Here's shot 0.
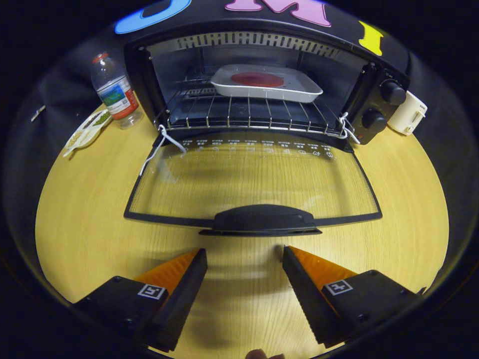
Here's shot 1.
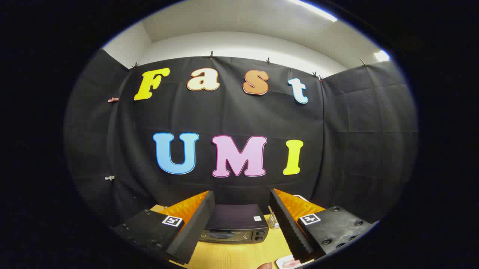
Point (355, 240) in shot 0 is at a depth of 15.2 cm.
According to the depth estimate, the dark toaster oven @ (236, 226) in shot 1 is 37.7 cm from the camera.
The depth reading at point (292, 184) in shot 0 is 19.1 cm.
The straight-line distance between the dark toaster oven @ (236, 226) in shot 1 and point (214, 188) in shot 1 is 41.6 cm.
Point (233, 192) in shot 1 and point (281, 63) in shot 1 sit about 129.5 cm from each other.
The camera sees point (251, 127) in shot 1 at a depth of 80.6 cm.
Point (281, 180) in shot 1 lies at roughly 85.1 cm from the camera.
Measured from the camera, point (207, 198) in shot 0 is 18.2 cm away.
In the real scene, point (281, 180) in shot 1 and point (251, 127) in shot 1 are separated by 50.3 cm, point to point.
